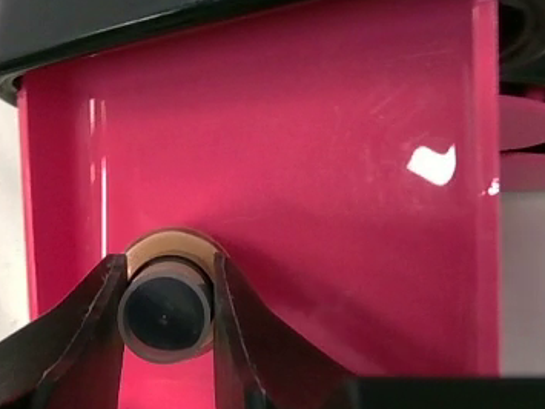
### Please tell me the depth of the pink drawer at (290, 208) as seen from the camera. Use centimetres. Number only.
18.7

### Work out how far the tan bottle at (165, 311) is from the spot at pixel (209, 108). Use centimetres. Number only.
8.9

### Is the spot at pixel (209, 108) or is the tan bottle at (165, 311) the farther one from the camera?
spot at pixel (209, 108)

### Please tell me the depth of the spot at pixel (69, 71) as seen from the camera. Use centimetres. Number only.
22.3

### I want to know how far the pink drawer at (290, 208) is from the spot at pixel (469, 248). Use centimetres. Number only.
5.5

